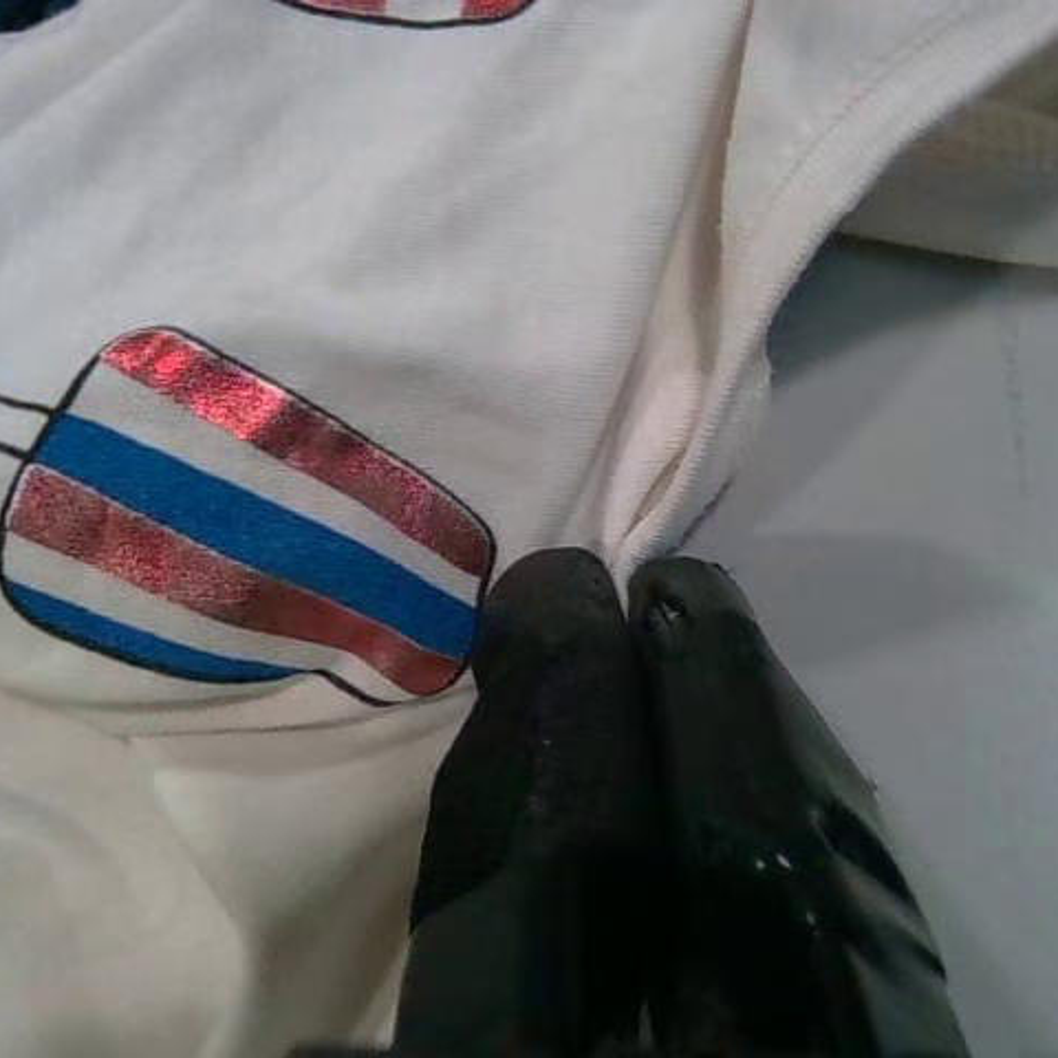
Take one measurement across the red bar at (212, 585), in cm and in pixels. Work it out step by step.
Actual size ≈ 4.8 cm
Edges: (18, 495), (440, 691)
Size in the image = √((440 - 18)² + (691 - 495)²) = 465 px
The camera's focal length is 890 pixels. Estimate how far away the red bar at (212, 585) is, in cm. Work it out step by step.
Depth = focal length × actual size / size in the image = 890 × 4.8 / 465 = 9.2 cm
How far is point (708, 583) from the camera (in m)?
0.09
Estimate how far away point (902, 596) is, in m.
0.10
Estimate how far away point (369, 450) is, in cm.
9.6
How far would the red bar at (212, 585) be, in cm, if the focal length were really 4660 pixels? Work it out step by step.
Depth = focal length × actual size / size in the image = 4660 × 4.8 / 465 = 48.1 cm
